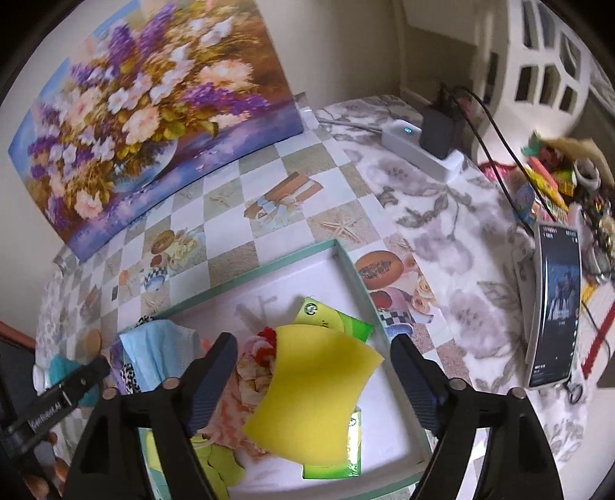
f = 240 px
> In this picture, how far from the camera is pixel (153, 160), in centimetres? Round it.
Pixel (153, 160) sits about 30 cm away.
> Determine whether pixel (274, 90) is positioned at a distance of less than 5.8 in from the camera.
Nope
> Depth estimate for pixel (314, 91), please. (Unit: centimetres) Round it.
About 36 cm.
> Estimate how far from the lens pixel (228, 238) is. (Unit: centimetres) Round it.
It's 28 cm away.
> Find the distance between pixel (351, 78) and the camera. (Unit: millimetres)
The depth is 350 mm.
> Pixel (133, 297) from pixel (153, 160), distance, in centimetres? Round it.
~23 cm
